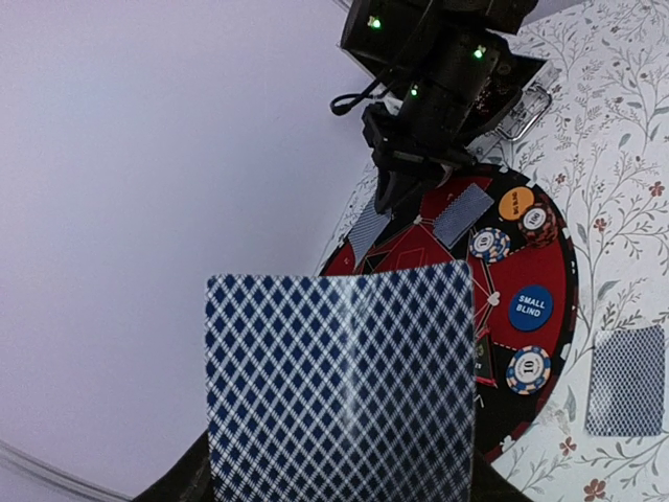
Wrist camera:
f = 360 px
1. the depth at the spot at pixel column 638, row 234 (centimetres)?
~24.8 centimetres.
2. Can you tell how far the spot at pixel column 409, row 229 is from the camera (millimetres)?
~536 millimetres.
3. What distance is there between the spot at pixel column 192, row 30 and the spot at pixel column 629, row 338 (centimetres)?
~81.4 centimetres.
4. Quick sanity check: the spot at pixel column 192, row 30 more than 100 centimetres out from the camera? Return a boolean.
False
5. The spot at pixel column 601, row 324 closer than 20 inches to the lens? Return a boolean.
True
